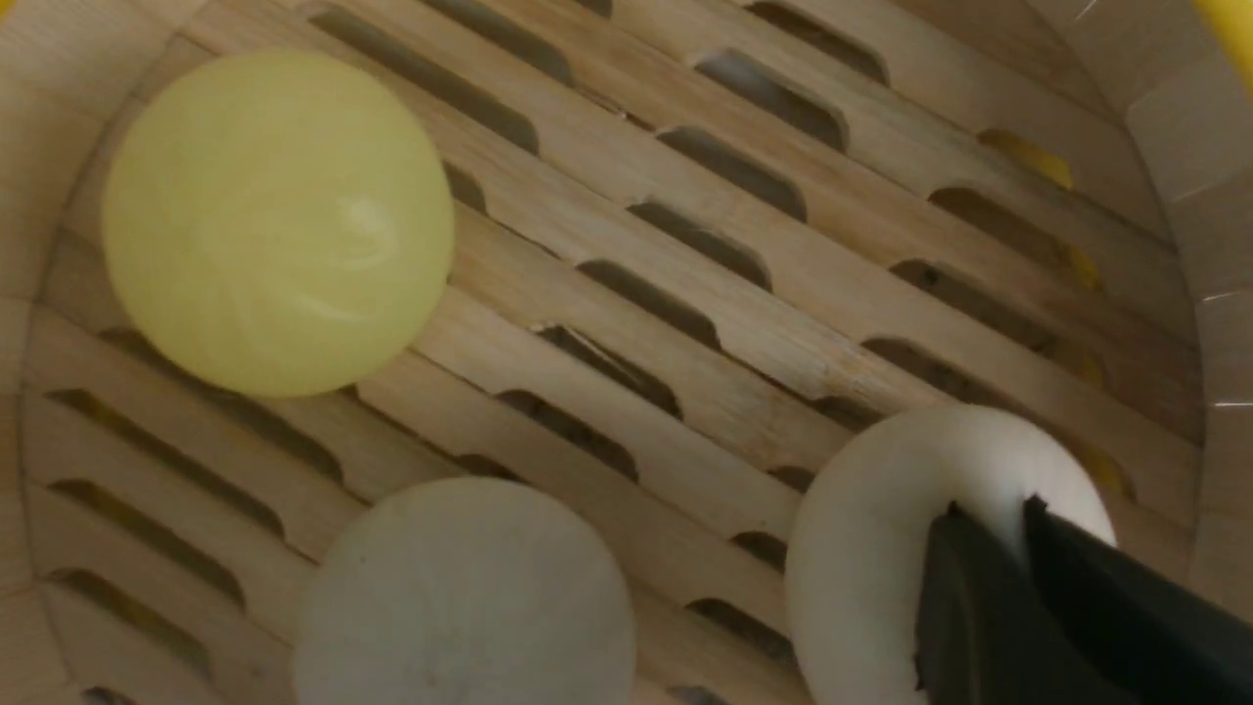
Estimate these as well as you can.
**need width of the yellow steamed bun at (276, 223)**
5.5 centimeters

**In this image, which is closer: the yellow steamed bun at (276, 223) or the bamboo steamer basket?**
the yellow steamed bun

